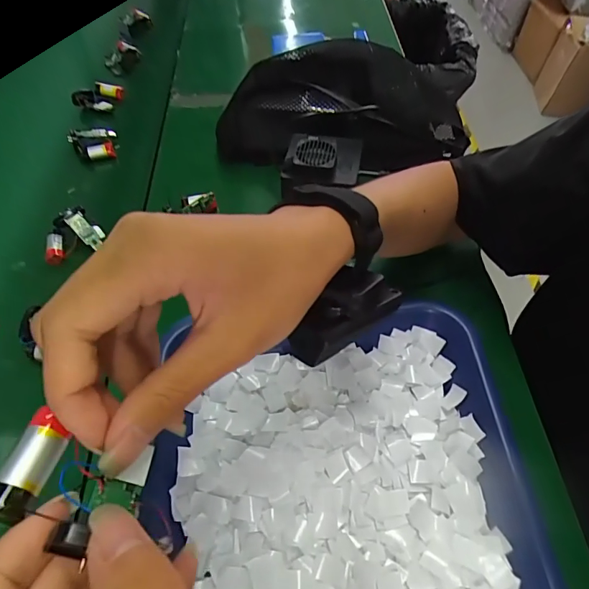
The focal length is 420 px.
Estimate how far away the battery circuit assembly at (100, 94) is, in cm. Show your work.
Opposite edges: (73, 92), (121, 101)
Actual size ≈ 6.4 cm
Size in pixels = √((121 - 73)² + (101 - 92)²) = 49 px
Distance = focal length × actual size / size in pixels = 420 × 6.4 / 49 = 54.9 cm
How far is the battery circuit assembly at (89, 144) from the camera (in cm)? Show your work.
Opposite edges: (66, 137), (117, 137)
Actual size ≈ 6.1 cm
Size in pixels = 117 - 66 = 51 px
Distance = focal length × actual size / size in pixels = 420 × 6.1 / 51 = 50.2 cm
